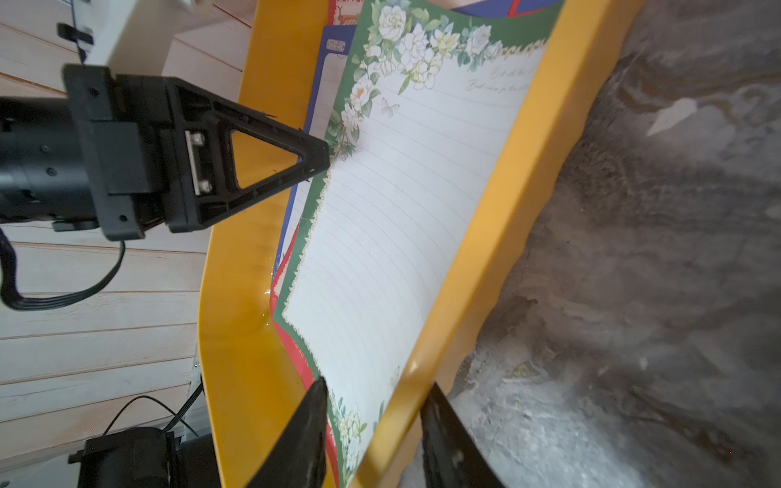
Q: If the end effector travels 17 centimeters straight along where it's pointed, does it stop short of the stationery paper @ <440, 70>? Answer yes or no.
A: no
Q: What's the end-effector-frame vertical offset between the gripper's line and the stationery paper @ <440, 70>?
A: up by 9.9 centimeters
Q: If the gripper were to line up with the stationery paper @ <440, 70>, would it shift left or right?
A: right
